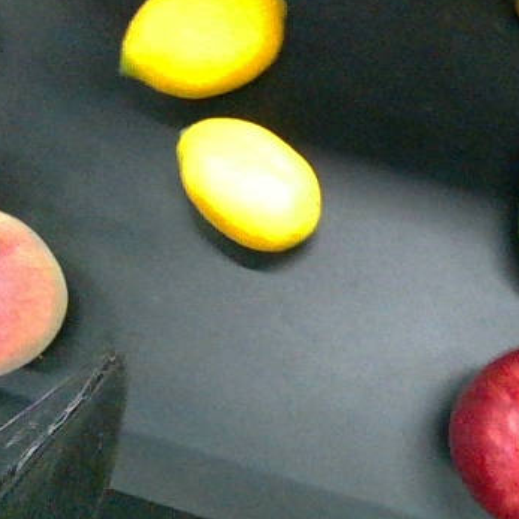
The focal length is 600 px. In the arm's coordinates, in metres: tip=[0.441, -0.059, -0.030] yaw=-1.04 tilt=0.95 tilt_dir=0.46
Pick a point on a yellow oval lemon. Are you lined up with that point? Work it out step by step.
Yellow oval lemon: at (205, 29)
Going straight down, the gripper lands at: (300, 456)
Offset right in the picture ≈ -0.059 m
Offset up in the picture ≈ 0.202 m
Picture right, in the arm's axes = (cos(yaw), sin(yaw)) = (cos(-1.04), sin(-1.04)) = (0.506, -0.862)
Picture up, in the arm's axes = (-sin(yaw), cos(yaw)) = (0.862, 0.506)
Move = offset right · picture right + offset up · picture up = -0.059 · (0.506, -0.862) + 0.202 · (0.862, 0.506) = (0.144, 0.153) m
Target = tip + move = (0.441, -0.059) + (0.144, 0.153) = (0.585, 0.094) m
Distance to move = √(0.144² + 0.153²) = 0.210 m
Lined up (within 0.02 m)? 0.210 ≥ 0.02, so no
